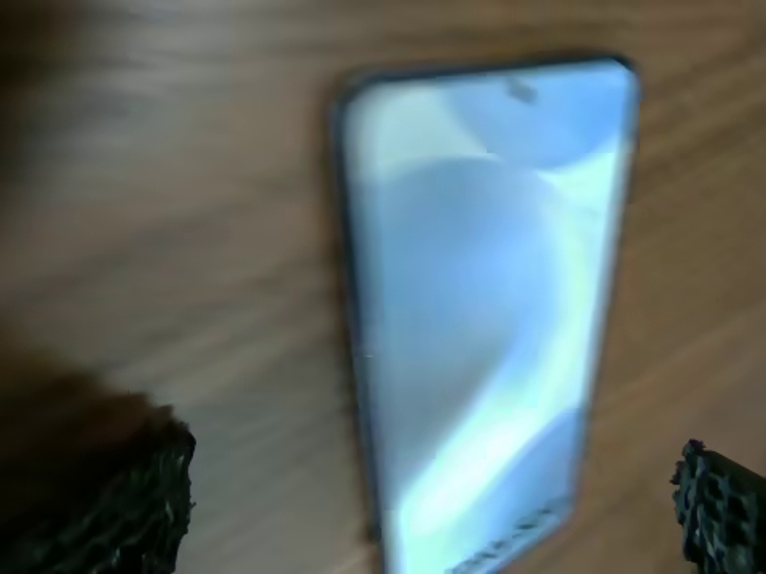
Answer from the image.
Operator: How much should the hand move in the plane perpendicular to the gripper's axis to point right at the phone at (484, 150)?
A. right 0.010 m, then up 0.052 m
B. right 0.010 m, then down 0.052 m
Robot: A
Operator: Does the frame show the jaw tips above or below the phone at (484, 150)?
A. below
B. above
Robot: A
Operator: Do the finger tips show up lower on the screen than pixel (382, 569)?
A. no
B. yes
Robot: A
